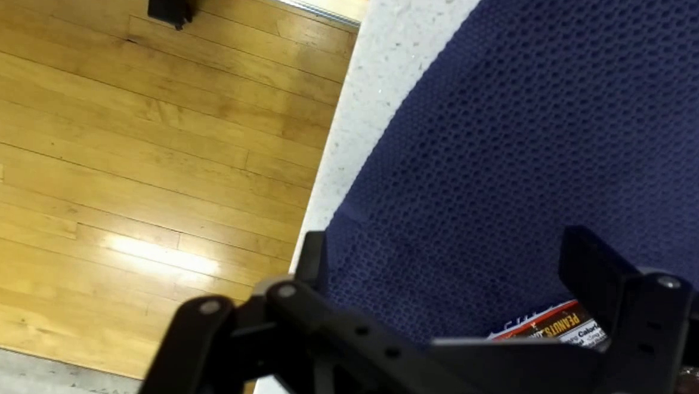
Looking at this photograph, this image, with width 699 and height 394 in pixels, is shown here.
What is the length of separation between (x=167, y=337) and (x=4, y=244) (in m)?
1.498

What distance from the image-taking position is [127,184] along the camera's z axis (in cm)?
117.5

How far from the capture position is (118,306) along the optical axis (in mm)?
1336

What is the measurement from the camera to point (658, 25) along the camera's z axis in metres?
0.185

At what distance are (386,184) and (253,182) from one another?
982 mm

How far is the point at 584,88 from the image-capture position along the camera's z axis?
0.197 m

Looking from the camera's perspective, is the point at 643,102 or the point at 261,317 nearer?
the point at 261,317

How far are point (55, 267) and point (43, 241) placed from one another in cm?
8.6

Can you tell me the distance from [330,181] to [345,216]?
20 millimetres

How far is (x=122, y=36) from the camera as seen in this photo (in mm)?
1025

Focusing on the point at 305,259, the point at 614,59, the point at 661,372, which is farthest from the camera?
the point at 614,59

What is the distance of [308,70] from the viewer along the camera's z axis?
3.414ft

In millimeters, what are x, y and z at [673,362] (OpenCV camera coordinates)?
(59, 30, 77)

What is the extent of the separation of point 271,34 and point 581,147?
924 mm

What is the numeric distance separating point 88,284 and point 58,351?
296 mm

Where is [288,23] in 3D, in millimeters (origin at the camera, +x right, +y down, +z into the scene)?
(-139, -396, 1000)

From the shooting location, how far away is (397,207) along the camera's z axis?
22.1 cm

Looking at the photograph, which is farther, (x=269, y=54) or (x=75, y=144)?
(x=75, y=144)

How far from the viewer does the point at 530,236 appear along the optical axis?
229mm

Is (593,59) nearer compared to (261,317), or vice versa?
(261,317)

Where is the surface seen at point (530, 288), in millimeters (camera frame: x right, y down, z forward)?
(102, 51, 241)

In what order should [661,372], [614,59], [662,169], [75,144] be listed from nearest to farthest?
[661,372] → [614,59] → [662,169] → [75,144]

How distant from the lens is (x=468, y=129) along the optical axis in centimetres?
20.7
